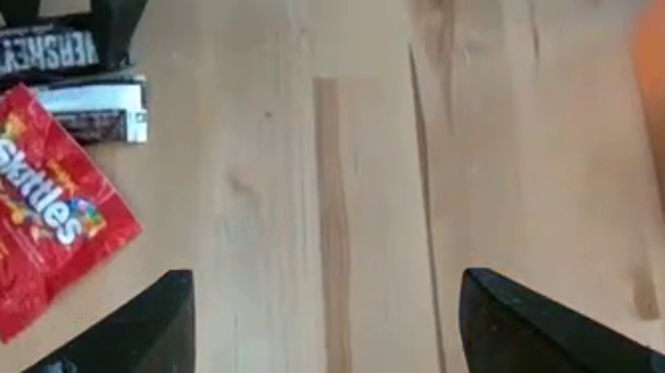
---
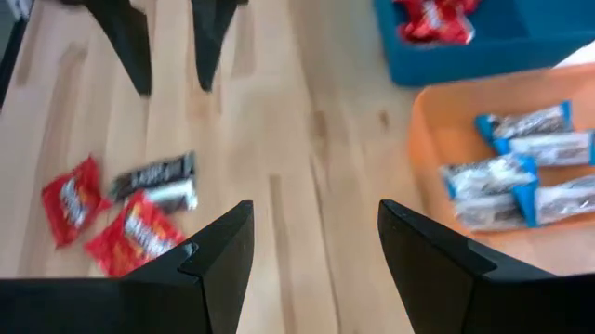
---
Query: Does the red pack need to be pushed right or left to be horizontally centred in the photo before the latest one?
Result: Right.
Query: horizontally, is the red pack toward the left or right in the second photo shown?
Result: Left.
